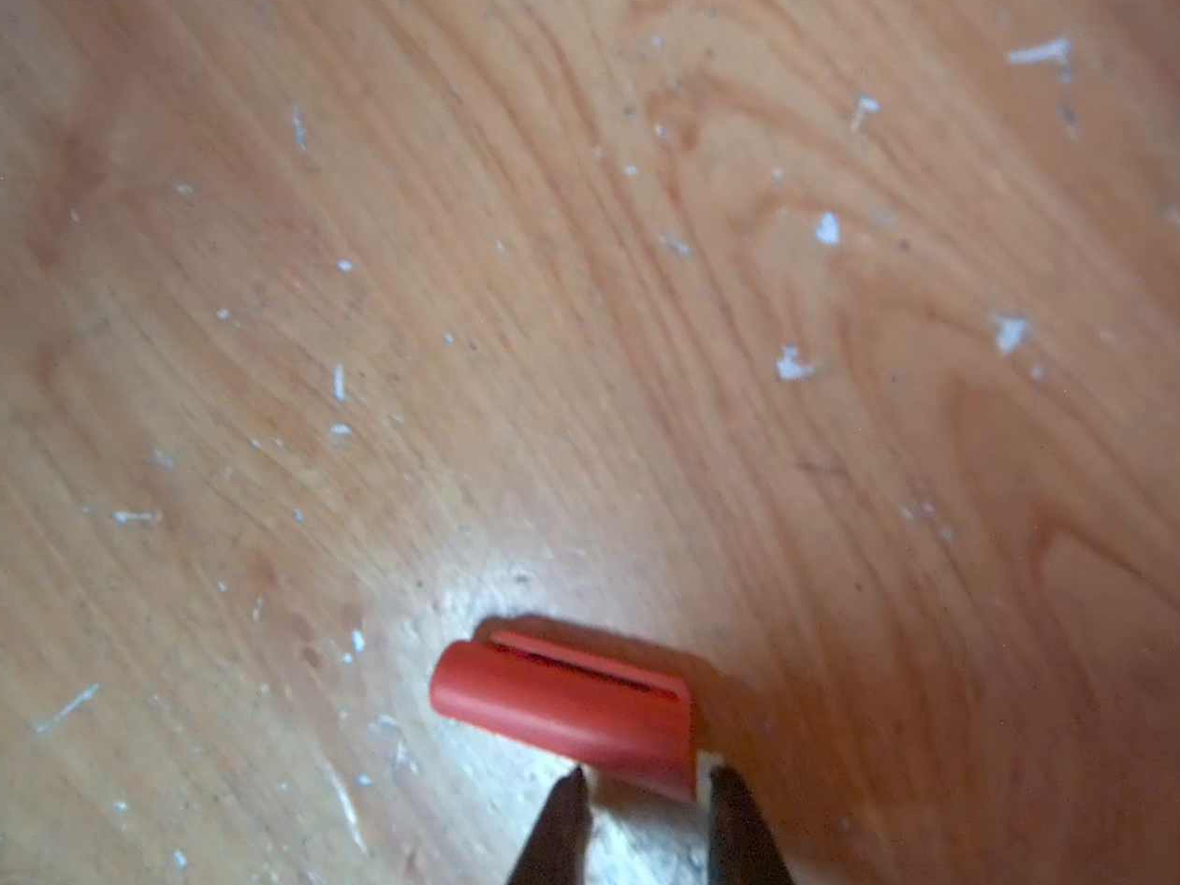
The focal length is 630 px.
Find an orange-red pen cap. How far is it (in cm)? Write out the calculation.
Position in the image: (564, 700)
Endpoints: (441, 655), (696, 746)
Size in pixels = sqrt((696 - 441)^2 + (746 - 655)^2) = 271 px
Real size: about 4.2 cm
Distance = focal length * real size / size in pixels = 630 * 4.2 / 271 = 9.8 cm
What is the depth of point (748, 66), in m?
0.088
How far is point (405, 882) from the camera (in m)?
0.113
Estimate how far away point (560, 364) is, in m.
0.098
